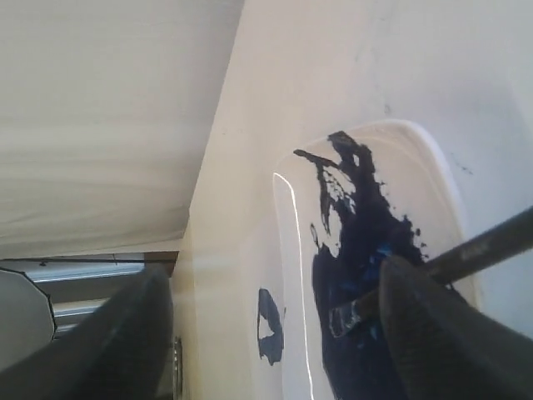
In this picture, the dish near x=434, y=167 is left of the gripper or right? Right.
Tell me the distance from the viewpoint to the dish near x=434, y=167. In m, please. 0.197 metres.
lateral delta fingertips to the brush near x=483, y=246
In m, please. Right: 0.070 metres.
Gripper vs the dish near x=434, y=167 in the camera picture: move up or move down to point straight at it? Up.
